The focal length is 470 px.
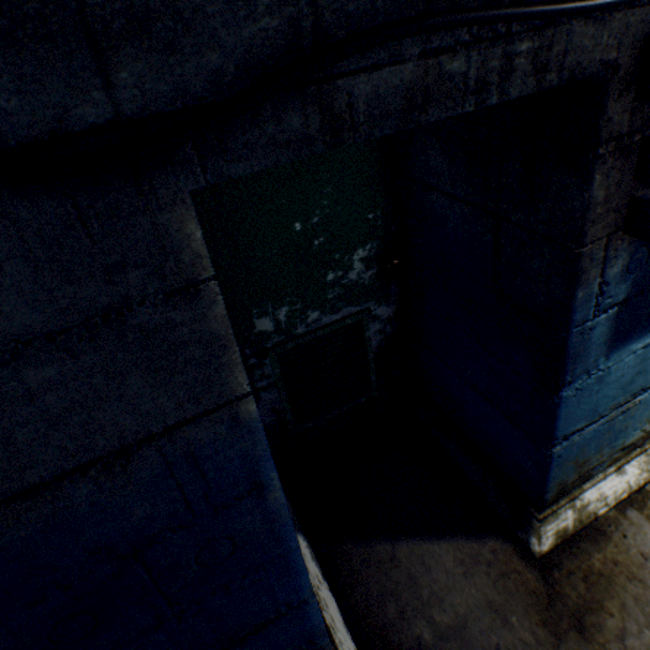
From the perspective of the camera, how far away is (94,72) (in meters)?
0.67

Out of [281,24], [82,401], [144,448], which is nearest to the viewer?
[281,24]

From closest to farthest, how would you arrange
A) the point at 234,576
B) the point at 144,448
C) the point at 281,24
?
the point at 281,24 → the point at 144,448 → the point at 234,576

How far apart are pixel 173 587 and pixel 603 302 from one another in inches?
65.5

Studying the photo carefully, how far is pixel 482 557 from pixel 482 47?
88.9 inches

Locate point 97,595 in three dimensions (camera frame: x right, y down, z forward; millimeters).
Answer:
(-578, 674, 1298)

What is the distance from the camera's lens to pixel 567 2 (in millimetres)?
918

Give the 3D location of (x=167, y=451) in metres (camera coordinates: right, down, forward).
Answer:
(-0.37, 0.29, 1.16)

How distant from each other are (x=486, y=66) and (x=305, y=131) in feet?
1.49

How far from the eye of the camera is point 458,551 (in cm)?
242

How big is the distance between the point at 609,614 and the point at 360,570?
1.07m

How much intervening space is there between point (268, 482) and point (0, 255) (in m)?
0.89

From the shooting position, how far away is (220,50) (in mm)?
728

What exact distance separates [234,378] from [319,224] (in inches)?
49.5

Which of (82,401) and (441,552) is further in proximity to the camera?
(441,552)

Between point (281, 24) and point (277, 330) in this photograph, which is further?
point (277, 330)

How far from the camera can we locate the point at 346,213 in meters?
2.24

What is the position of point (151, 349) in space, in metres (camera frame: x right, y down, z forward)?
(-0.36, 0.04, 1.00)

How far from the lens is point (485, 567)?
234 centimetres

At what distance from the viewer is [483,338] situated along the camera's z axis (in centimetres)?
214

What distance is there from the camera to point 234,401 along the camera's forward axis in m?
1.17

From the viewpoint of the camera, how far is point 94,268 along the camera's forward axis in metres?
0.86
